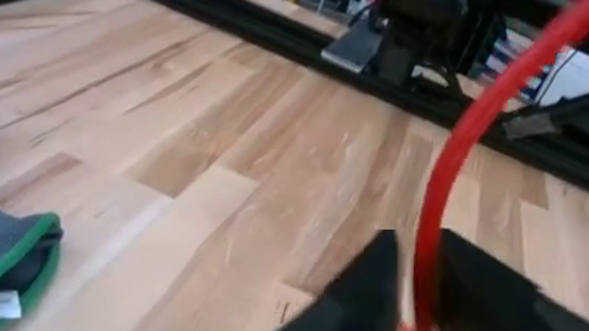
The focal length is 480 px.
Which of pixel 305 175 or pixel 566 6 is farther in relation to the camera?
pixel 566 6

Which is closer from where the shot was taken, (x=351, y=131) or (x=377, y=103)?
(x=351, y=131)

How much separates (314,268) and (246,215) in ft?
0.21

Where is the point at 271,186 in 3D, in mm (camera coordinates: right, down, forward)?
(-17, 16, 381)

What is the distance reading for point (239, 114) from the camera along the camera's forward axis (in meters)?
0.45

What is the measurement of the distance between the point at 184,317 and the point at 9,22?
359 millimetres

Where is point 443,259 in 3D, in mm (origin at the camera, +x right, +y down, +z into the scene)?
(27, 17, 84)

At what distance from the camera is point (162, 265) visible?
0.977 feet

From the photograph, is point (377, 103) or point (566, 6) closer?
point (377, 103)

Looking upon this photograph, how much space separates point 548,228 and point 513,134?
12.6 cm

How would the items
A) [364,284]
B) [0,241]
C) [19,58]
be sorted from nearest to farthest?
[364,284] → [0,241] → [19,58]

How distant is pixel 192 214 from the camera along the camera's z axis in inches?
13.32

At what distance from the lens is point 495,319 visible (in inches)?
2.38

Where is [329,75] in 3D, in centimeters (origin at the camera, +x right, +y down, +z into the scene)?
(4.2, -10.6, 56.4)

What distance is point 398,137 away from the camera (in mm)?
492

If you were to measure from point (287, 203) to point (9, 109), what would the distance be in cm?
21.5

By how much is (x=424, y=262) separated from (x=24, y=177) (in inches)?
12.15

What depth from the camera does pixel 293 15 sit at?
69.2 cm

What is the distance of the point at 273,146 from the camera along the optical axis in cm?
42.5

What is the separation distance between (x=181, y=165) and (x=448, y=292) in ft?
1.04

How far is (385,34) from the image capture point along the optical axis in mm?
529

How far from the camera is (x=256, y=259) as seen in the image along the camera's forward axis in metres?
0.32

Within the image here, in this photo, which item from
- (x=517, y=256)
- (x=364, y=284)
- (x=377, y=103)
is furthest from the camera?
(x=377, y=103)
